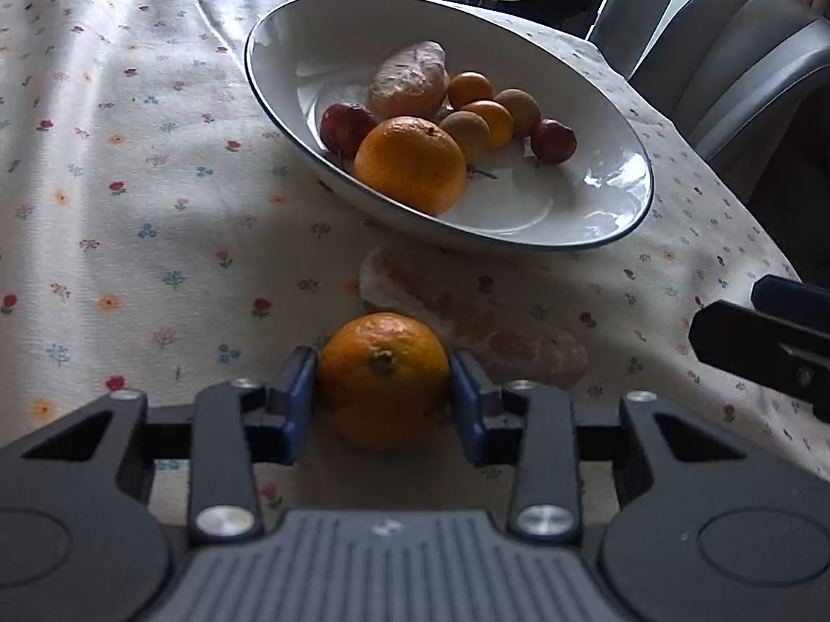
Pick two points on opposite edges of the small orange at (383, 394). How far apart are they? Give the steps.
Actual size ≈ 3.6 cm
Edge pixels: (383, 312), (383, 450)
Size in pixels = 450 - 312 = 138 px
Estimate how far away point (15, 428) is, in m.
0.12
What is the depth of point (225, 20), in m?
0.31
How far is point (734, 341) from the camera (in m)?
0.13
